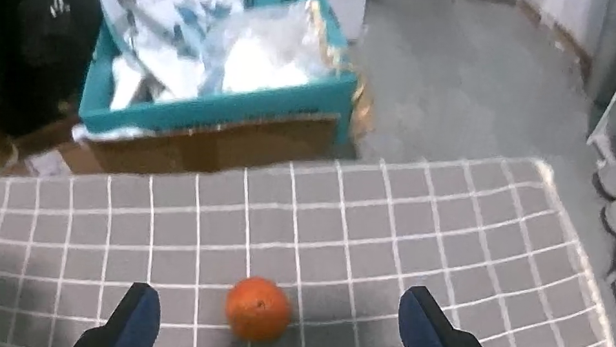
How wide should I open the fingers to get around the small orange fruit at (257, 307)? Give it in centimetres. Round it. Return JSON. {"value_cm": 4}
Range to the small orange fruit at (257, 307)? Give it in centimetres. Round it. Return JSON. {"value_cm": 26}
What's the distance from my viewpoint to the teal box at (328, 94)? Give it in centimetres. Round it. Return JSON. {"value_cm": 47}
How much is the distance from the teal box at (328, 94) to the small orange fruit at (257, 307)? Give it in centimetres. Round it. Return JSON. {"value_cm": 30}
